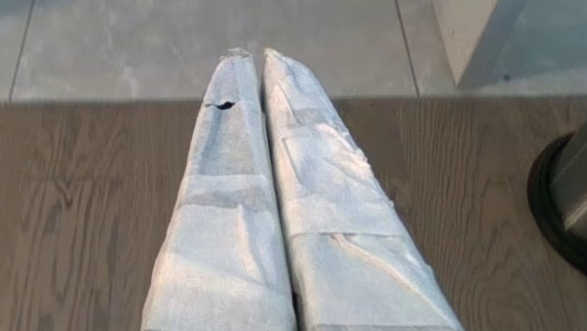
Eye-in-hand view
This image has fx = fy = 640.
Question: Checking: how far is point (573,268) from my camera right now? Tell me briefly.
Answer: 84.3 centimeters or so.

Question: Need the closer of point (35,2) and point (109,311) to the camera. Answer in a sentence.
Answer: Point (109,311) is closer to the camera.

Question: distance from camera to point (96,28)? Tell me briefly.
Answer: Roughly 97.4 centimeters.

